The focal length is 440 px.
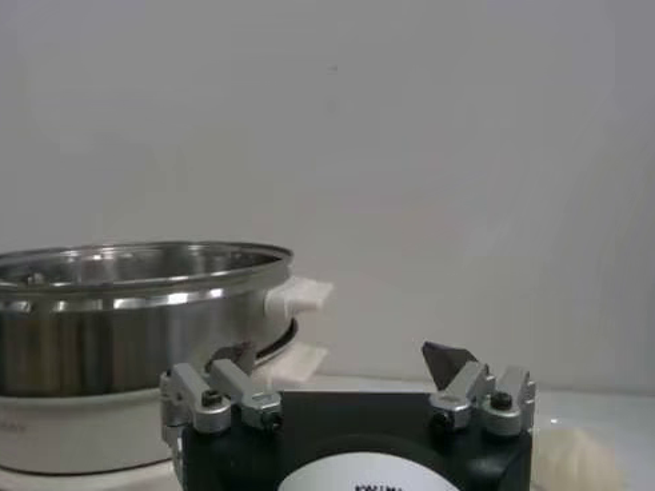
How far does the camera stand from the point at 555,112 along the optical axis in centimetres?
60.6

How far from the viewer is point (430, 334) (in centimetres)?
66.6

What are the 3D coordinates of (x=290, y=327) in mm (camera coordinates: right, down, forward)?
(-33, 73, 391)

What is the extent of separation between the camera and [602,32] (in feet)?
1.933

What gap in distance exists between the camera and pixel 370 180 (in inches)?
25.86

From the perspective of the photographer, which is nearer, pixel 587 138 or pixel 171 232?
pixel 587 138

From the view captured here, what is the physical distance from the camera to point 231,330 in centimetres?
31.7

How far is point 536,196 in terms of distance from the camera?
0.621 metres

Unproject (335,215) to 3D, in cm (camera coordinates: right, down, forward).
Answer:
(1.2, -4.5, 67.1)

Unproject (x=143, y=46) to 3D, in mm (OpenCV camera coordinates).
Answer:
(-291, -315, 695)

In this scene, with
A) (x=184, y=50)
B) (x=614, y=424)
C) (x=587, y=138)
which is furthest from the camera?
(x=184, y=50)

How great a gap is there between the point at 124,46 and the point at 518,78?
0.599 meters

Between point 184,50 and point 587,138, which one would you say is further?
point 184,50

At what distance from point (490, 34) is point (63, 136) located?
2.254 ft

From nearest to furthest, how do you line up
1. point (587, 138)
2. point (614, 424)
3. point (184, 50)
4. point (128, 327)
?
point (128, 327) < point (614, 424) < point (587, 138) < point (184, 50)

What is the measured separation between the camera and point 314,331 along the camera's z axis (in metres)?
0.696

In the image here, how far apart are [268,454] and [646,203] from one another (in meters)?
0.655

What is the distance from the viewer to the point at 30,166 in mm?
750

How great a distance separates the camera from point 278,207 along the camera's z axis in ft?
2.246

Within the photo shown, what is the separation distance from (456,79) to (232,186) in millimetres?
365

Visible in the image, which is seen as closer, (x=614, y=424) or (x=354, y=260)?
(x=614, y=424)

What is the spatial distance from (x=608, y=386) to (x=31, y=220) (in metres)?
0.958

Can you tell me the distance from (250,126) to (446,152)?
0.970 ft
